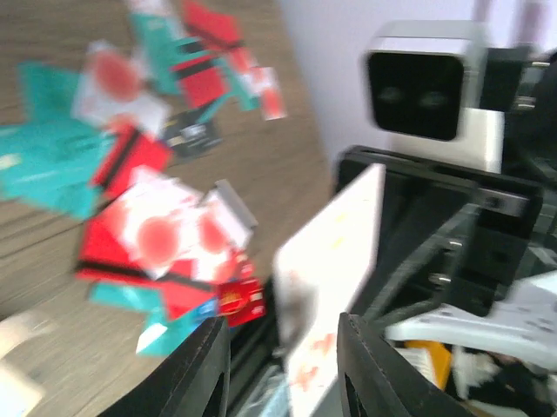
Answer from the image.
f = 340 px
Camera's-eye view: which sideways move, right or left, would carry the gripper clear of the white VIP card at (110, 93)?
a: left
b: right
b
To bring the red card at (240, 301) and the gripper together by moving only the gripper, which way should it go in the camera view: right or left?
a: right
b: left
b
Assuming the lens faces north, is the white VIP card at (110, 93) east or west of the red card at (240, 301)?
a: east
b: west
b
